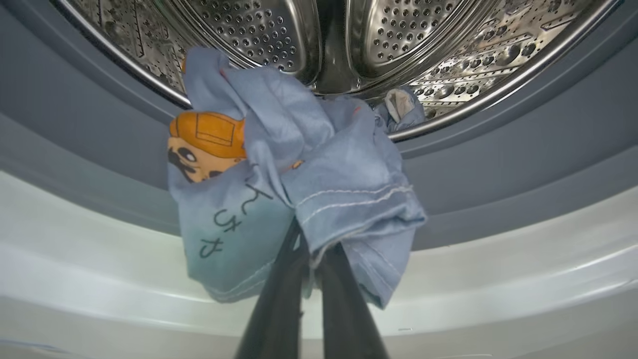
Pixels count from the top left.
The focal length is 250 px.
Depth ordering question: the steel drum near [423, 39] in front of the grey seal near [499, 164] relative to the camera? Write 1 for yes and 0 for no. 0
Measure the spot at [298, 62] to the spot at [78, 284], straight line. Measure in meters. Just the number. 0.349
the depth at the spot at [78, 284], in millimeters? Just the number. 122
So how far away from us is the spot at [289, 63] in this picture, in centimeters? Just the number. 37.3
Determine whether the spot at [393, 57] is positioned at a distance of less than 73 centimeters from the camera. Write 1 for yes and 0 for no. 1
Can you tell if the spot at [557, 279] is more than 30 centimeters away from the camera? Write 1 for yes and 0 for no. 0
